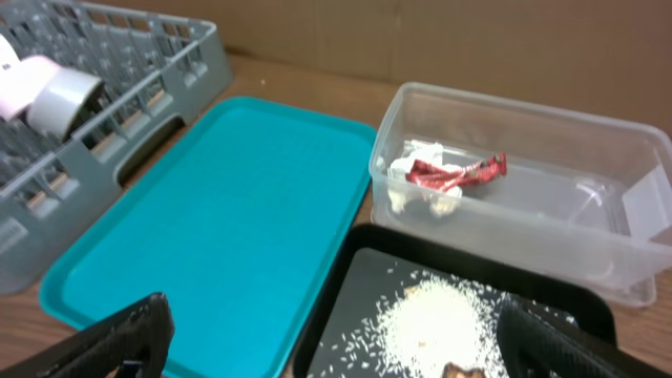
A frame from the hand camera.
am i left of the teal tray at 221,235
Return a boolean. False
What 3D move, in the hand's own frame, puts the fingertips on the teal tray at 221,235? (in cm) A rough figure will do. 15 cm left, 17 cm down and 30 cm forward.
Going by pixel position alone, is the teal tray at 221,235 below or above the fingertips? Above.
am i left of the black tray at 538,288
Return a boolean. True
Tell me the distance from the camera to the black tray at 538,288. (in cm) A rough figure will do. 36 cm.
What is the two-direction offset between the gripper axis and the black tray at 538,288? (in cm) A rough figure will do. 22 cm right and 18 cm down.
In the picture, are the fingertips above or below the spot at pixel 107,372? Above.
